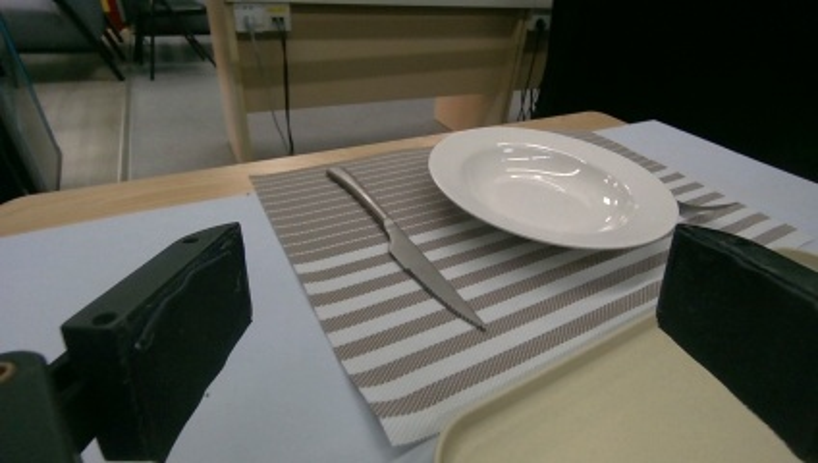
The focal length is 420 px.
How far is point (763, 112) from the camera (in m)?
0.91
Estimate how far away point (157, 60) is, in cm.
314.9
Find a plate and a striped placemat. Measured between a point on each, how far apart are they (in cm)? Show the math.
Plate: pixel (546, 186), depth: about 41.9 cm
Striped placemat: pixel (552, 294), depth: about 29.7 cm
Gap in the image plane: about 9.7 cm
Depth gap = 41.9 - 29.7 = 12.2 cm
Straight-line distance = sqrt(gap in the image plane^2 + depth gap^2) = sqrt(9.7^2 + 12.2^2) = 15.6 cm
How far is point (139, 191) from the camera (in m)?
0.40
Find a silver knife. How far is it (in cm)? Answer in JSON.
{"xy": [404, 251], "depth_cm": 32.0}
